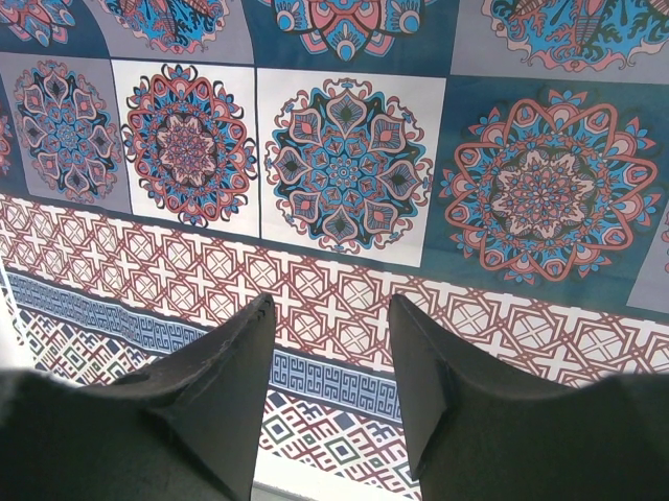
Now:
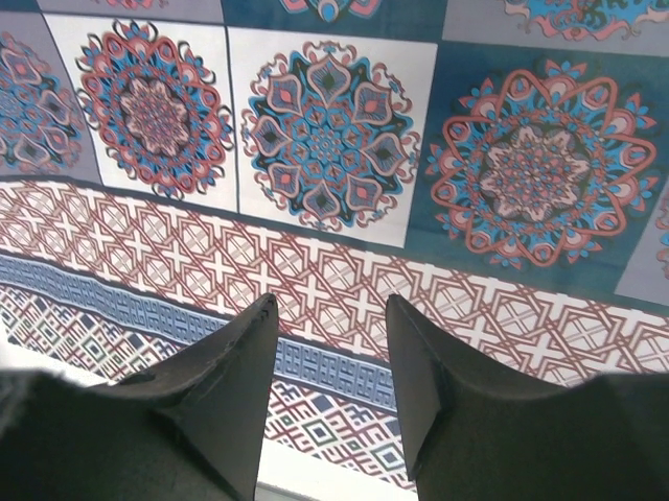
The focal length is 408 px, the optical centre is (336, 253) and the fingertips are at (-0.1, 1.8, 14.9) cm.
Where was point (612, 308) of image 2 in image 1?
[625, 319]
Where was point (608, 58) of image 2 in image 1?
[607, 87]
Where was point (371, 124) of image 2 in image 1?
[386, 152]
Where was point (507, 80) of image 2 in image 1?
[513, 109]
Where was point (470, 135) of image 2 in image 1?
[480, 159]
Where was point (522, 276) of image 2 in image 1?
[535, 291]
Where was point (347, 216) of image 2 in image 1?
[365, 239]
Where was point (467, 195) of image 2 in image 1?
[480, 216]
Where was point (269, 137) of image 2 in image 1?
[290, 166]
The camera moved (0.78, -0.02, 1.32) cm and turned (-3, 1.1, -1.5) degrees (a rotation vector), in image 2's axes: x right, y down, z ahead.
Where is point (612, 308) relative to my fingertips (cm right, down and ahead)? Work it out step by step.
Match in image 1: (625, 319)
Lens distortion: small
Corrected for the turn = (625, 319) rotated by (3, -1.1, 1.5) degrees = (610, 304)
Disparity in y = 304 − 308 = -4 px, too small to triangulate
Estimated depth ≈ 22.4 cm
Right of the camera ≈ 15.4 cm
Down from the camera ≈ 3.1 cm
Offset = (right, down, depth) − fingertips = (15.4, 3.1, 22.4) − (-0.1, 1.8, 14.9) = (15.5, 1.3, 7.5) cm
Between the fingers? no
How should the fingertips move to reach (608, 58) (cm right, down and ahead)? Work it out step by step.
Match in image 1: (607, 87)
Lens distortion: small
Corrected for the turn = (607, 87) rotated by (3, -1.1, 1.5) degrees = (606, 71)
Disparity in y = 71 − 58 = 13 px
Pixels from centre = 71 − 253 = -182 px
Depth = (focal length × move down − pixels from centre × move ahead) / disparity = (408 × (-0.02) − (-182) × 1.32) / 13 = (-8.16 − (-240.24)) / 13 = 232.08 / 13 = 17.9 cm
Right of the camera ≈ 12.2 cm
Down from the camera ≈ -8.6 cm
Offset = (right, down, depth) − fingertips = (12.2, -8.6, 17.9) − (-0.1, 1.8, 14.9) = (12.3, -10.4, 3.0) cm
Between the fingers? no
